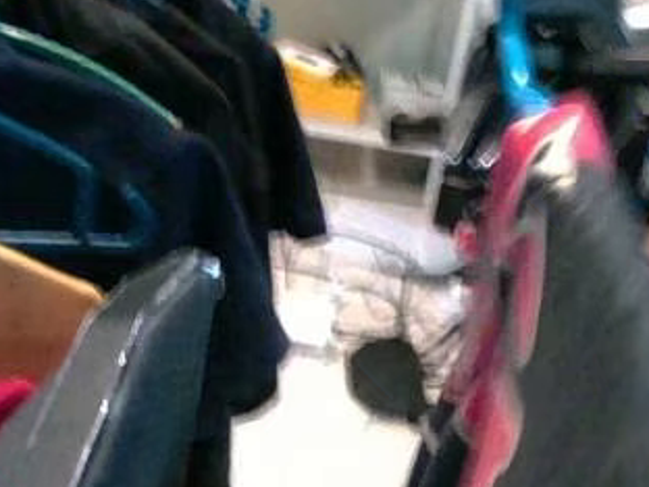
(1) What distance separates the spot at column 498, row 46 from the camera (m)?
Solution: It's 0.265 m away.
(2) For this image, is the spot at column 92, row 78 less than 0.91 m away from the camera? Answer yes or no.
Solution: yes
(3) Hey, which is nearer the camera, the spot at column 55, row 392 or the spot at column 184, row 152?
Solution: The spot at column 55, row 392.
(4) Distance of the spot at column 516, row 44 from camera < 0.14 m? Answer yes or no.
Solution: no
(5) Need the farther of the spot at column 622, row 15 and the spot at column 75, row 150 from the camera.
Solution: My answer is the spot at column 75, row 150.
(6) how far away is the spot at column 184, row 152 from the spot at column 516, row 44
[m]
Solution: approx 0.244 m
